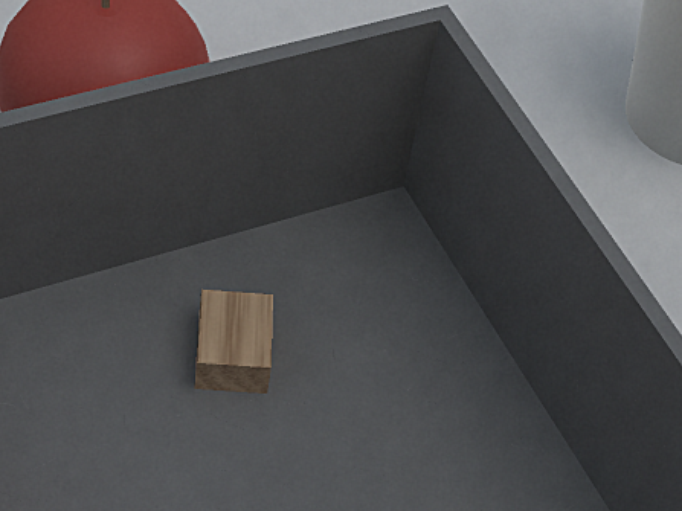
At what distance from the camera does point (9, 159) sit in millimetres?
484

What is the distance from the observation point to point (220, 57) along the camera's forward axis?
608mm

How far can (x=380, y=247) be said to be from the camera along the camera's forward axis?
1.830 ft

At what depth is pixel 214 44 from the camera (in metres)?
0.611

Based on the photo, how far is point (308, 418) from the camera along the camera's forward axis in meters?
0.513

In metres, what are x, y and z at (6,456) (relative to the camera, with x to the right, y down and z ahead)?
(-0.092, 0.055, 0.493)

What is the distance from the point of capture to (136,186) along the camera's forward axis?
1.695 ft

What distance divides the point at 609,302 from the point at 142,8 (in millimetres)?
166

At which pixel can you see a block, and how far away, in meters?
[234,342], 0.511 meters

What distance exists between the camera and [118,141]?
0.498 m

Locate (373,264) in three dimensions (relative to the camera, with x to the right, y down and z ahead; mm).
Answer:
(10, 3, 553)

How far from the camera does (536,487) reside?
50.7 centimetres
